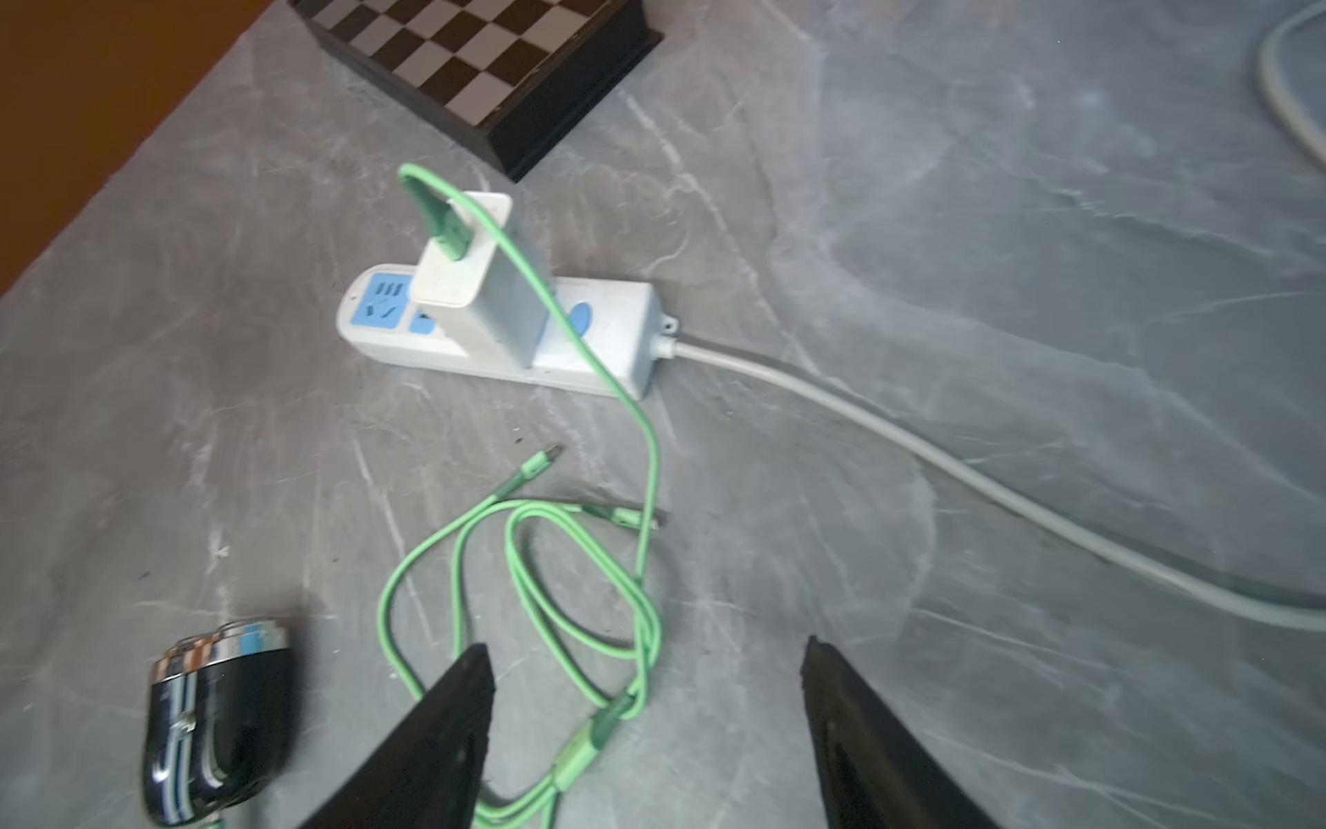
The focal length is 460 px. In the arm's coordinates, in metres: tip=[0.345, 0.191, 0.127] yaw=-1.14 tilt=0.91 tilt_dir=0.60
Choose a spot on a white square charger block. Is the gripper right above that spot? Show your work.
White square charger block: at (489, 310)
Spot straight below the gripper: (707, 650)
Error right in the image ≈ -0.077 m
Error up in the image ≈ 0.119 m
Image right, in the arm's axes = (cos(yaw), sin(yaw)) = (cos(-1.14), sin(-1.14)) = (0.418, -0.909)
Image up, in the arm's axes = (-sin(yaw), cos(yaw)) = (0.909, 0.418)
Move = error right × image right + error up × image up = -0.077 × (0.418, -0.909) + 0.119 × (0.909, 0.418) = (0.076, 0.120) m
Target = tip + move = (0.345, 0.191) + (0.076, 0.120) = (0.421, 0.311) m
Length of the move = √(0.076² + 0.120²) = 0.142 m
Lined up (within 0.02 m)? 0.142 ≥ 0.02, so no
